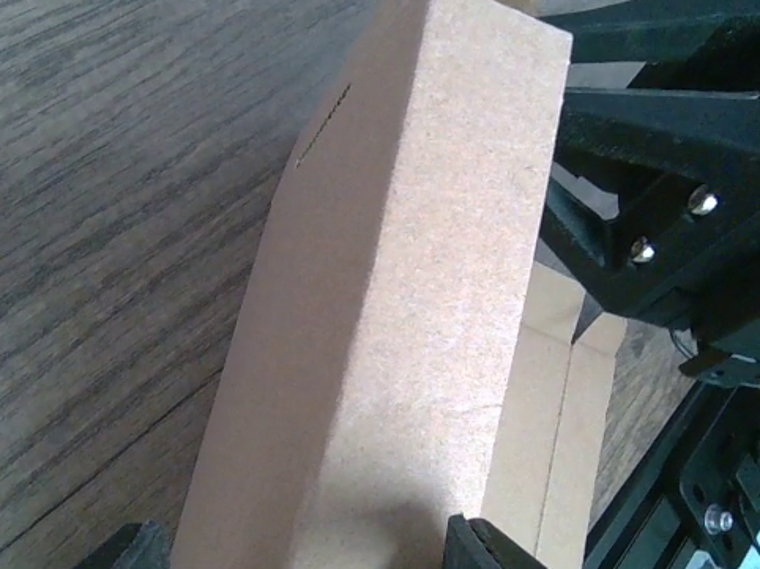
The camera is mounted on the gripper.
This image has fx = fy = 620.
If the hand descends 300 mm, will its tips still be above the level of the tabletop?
No.

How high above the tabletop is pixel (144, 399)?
0 mm.

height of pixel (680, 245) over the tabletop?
115 mm.

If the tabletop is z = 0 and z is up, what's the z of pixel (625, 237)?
100 mm.

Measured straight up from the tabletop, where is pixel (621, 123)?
121 mm.

